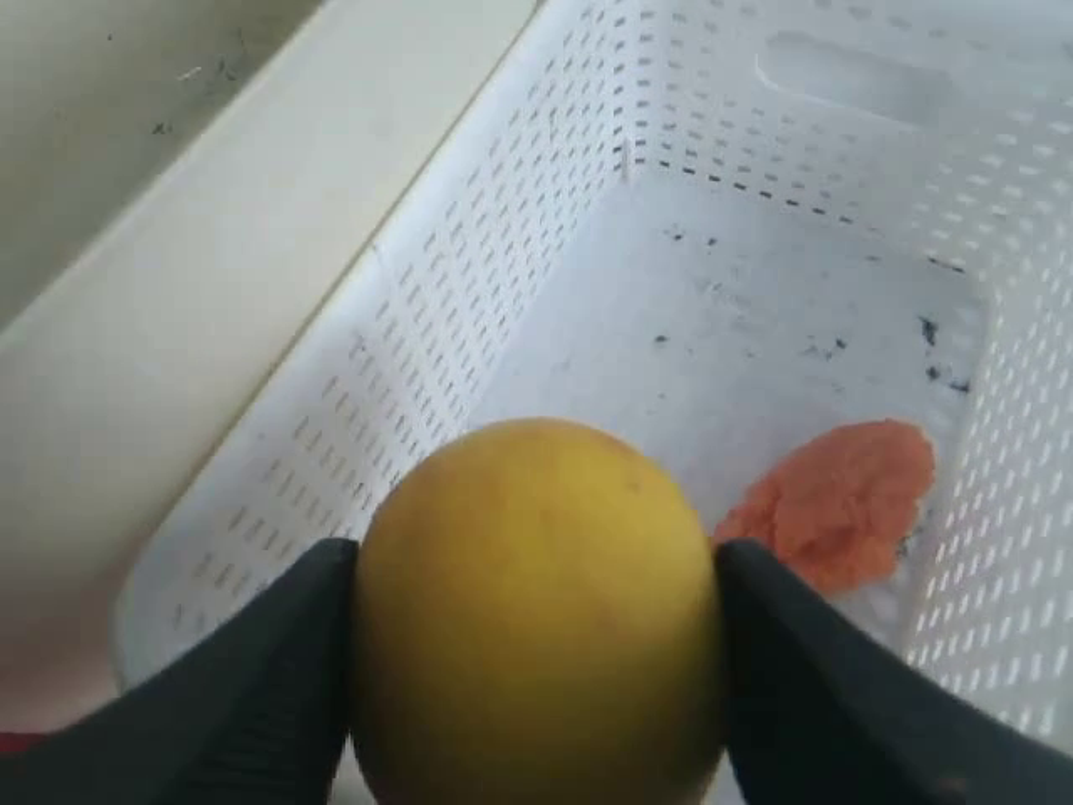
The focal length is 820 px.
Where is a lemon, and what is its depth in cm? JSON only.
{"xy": [537, 555], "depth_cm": 9.2}
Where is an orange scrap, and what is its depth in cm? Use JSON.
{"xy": [830, 505], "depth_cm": 19.1}
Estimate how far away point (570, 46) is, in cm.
21.0
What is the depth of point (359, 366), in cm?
17.1
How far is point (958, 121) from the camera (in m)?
0.216
